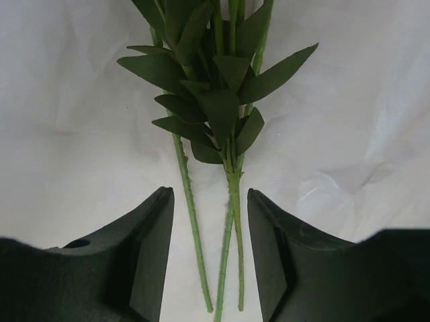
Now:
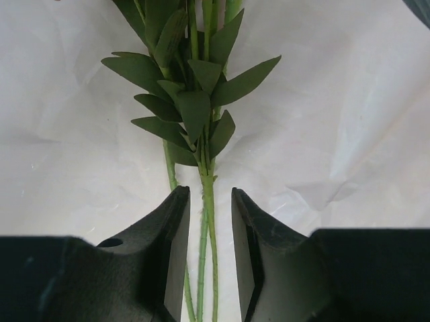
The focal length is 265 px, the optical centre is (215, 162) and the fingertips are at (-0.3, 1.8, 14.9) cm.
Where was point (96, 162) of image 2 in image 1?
[117, 153]
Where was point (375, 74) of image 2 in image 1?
[420, 42]
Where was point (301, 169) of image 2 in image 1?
[334, 151]
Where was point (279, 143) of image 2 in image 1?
[311, 125]
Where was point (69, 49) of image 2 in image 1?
[81, 31]
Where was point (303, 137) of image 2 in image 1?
[338, 116]
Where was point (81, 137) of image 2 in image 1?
[100, 127]
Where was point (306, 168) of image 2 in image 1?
[340, 150]
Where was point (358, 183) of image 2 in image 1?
[396, 163]
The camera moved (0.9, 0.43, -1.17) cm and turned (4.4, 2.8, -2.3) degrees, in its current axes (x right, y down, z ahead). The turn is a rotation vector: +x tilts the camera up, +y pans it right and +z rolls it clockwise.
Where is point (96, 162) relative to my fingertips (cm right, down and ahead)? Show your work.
In image 1: (117, 153)
Lens distortion: small
Without the rotation = (117, 153) rotated by (-4.4, -2.8, 2.3) degrees = (102, 169)
Disparity in y = 169 − 162 = 7 px, too small to triangulate
Depth by eye ≈ 16.7 cm
Right of the camera = (x − centre x) × depth ÷ focal length = (96 − 215) × 16.7 ÷ 265 = -7.5 cm
Down from the camera = (y − centre y) × depth ÷ focal length = (162 − 162) × 16.7 ÷ 265 = 0.0 cm
From the fingertips = (right, down, depth) − fingertips = (-7.5, 0.0, 16.7) − (-0.3, 1.8, 14.9) = (-7.2, -1.8, 1.8) cm
Between the fingers? no
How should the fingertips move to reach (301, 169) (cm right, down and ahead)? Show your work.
In image 1: (334, 151)
Lens distortion: small
Without the rotation = (334, 151) rotated by (-4.4, -2.8, 2.3) degrees = (319, 176)
Disparity in x = 319 − 301 = 18 px
Pixels from centre = 319 − 215 = 104 px
Depth = (focal length × move right − pixels from centre × move ahead) ÷ disparity = (265 × 0.9 − 104 × (-1.17)) ÷ 18 = (238.5 − (-121.68)) ÷ 18 = 360.18 ÷ 18 = 20.0 cm
Right of the camera = (x − centre x) × depth ÷ focal length = (301 − 215) × 20.0 ÷ 265 = 6.5 cm
Down from the camera = (y − centre y) × depth ÷ focal length = (169 − 162) × 20.0 ÷ 265 = 0.5 cm
From the fingertips = (right, down, depth) − fingertips = (6.5, 0.5, 20.0) − (-0.3, 1.8, 14.9) = (6.8, -1.3, 5.1) cm
Between the fingers? no
